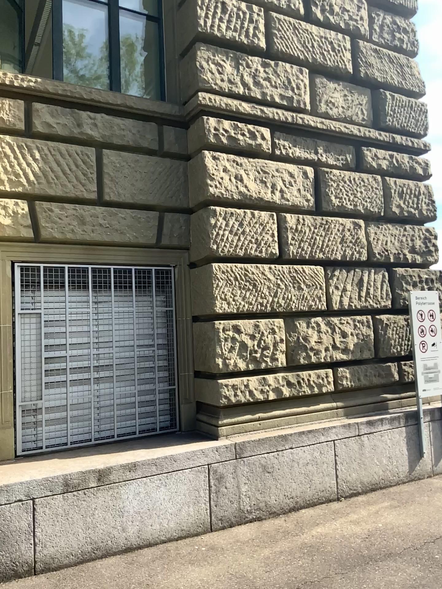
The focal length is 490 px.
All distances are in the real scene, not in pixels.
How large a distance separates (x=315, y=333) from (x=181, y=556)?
2284 millimetres

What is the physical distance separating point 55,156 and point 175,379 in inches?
86.5

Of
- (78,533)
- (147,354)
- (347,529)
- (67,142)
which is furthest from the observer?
(147,354)

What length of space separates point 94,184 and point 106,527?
2688 mm

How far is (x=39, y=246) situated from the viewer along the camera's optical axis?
3.98 m

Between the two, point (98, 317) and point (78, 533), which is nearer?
point (78, 533)

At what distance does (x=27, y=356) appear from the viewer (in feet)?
12.8

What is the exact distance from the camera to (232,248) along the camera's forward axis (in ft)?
14.4

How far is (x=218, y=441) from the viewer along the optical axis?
4070 millimetres

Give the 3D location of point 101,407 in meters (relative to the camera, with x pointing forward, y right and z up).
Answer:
(4.29, -1.04, -1.04)

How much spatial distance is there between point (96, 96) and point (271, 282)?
2249 mm

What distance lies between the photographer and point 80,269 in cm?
422

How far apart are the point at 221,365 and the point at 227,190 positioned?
156cm

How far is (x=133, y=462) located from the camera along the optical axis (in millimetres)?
3607

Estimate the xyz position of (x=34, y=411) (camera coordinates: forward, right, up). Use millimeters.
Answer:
(3953, -1493, -997)

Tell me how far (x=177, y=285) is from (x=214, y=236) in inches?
22.8

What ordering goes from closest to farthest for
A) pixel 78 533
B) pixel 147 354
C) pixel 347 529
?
pixel 78 533
pixel 347 529
pixel 147 354

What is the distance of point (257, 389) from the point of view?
14.3 ft

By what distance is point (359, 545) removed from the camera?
3.51m

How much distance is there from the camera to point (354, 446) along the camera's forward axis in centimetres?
459

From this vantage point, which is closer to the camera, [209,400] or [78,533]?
[78,533]

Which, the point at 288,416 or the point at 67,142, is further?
the point at 288,416

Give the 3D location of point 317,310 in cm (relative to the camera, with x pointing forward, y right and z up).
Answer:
(480, 95, -22)
